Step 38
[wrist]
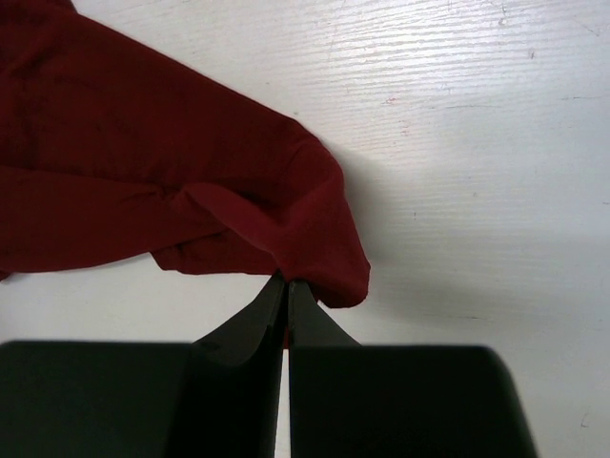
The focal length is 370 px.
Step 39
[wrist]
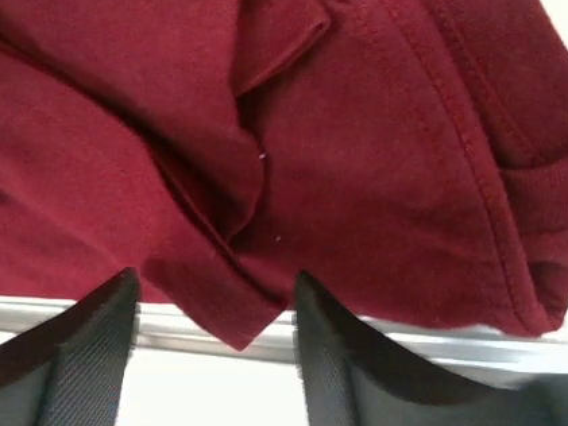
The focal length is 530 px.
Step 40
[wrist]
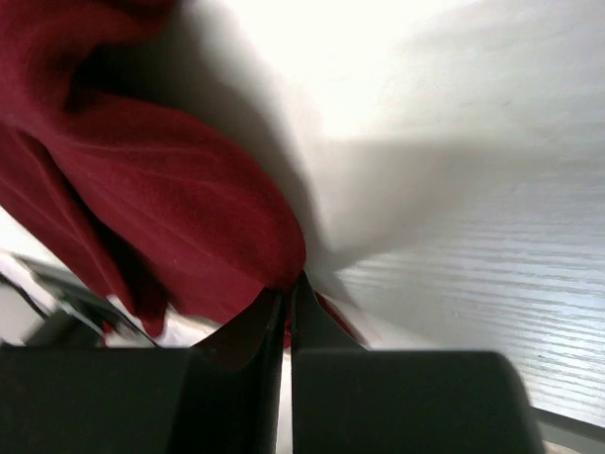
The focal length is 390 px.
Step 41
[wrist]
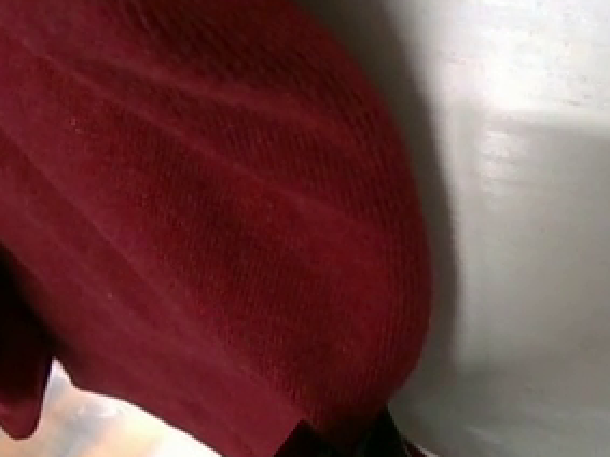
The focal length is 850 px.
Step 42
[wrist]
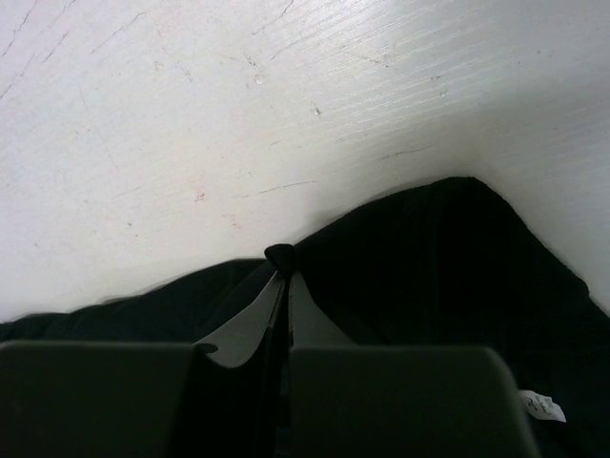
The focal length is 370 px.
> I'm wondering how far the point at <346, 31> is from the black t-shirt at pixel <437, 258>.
8.4 centimetres
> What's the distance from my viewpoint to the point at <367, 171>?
14.1 centimetres
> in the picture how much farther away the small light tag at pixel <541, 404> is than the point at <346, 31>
6.7 centimetres
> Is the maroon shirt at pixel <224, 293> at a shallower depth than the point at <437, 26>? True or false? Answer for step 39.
false
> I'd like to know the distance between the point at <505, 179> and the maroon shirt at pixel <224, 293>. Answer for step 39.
8.2 centimetres
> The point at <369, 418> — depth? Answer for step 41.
11.5 centimetres
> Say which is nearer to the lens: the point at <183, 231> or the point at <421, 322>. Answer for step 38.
the point at <421, 322>
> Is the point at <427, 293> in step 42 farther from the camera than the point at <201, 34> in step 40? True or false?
true
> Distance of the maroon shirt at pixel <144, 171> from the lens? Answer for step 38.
31.0 centimetres
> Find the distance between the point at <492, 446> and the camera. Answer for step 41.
12.0 centimetres
